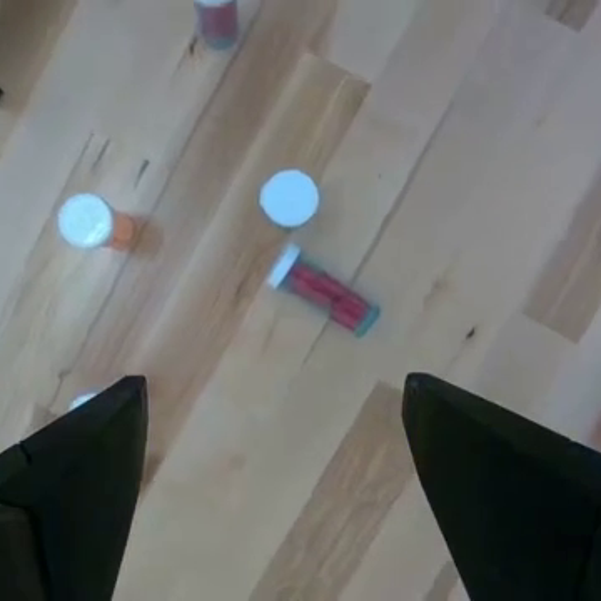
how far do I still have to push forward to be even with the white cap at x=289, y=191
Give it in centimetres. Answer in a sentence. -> Along where the gripper points, the separation between its tips and the white cap at x=289, y=191 is 16.1 cm.
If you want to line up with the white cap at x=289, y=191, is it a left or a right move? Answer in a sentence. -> To bring the tool in line with the white cap at x=289, y=191, nudge it right.
